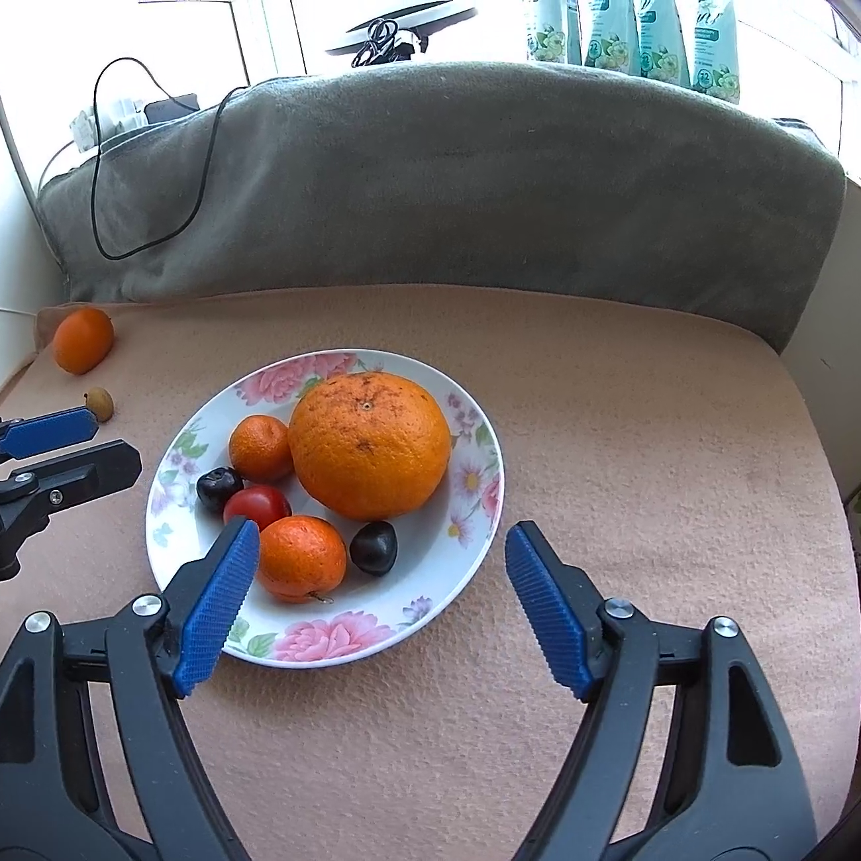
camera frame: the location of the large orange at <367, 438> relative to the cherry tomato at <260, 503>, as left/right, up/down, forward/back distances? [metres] Right 0.050 m, up 0.032 m, back 0.021 m
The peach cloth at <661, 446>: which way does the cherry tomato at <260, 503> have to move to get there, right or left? Right
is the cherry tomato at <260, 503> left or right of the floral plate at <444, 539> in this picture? Left
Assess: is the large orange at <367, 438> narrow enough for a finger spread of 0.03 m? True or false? False
